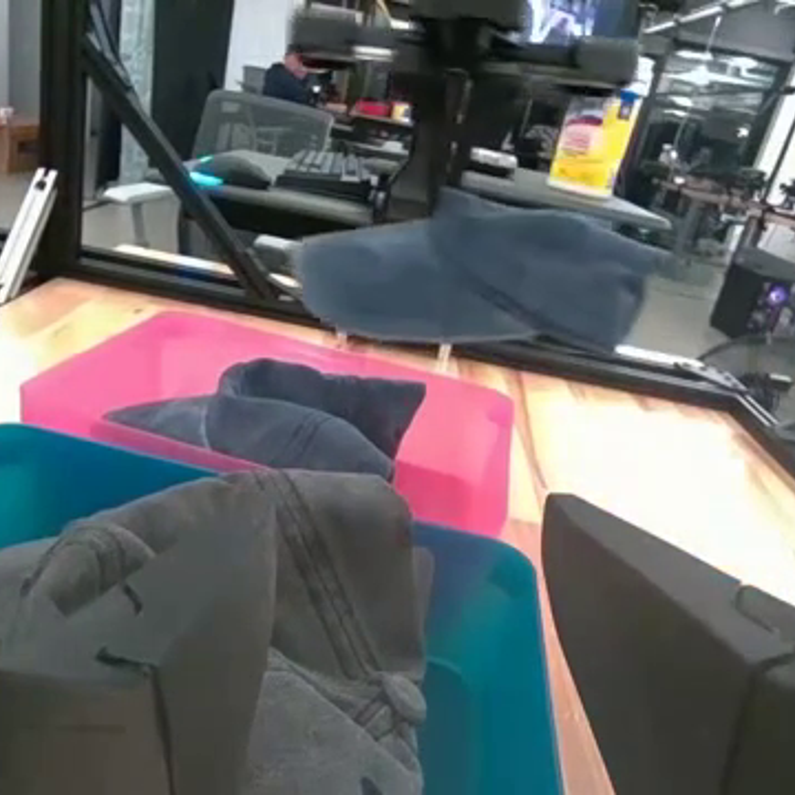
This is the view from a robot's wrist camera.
1. By how much should the gripper move forward to bring its tips level with the pink bin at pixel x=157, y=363?
[1] 56.4 centimeters
[2] 86.5 centimeters
[3] 36.8 centimeters
[4] 24.0 centimeters
3
2. Checking alignment with the pink bin: does the arm go left or right?
[1] right
[2] left
2
